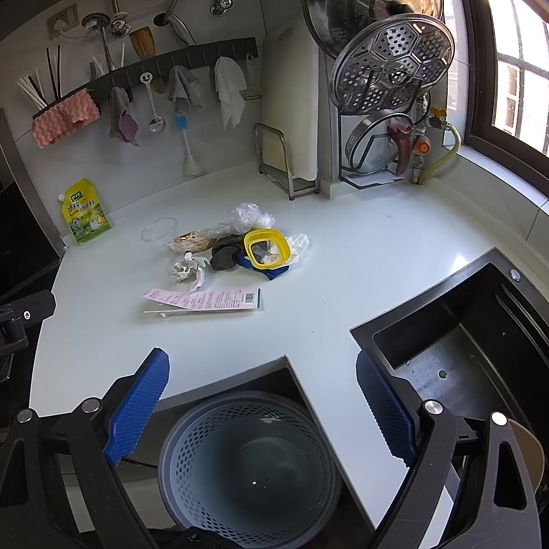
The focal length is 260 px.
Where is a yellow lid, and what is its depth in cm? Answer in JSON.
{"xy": [260, 235], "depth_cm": 42.8}
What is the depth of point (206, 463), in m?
0.416
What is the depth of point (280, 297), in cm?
40.1
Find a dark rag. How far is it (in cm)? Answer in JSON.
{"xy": [124, 128], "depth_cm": 45.6}
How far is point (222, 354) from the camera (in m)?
0.346
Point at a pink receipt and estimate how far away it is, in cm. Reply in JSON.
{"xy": [224, 300], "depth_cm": 39.9}
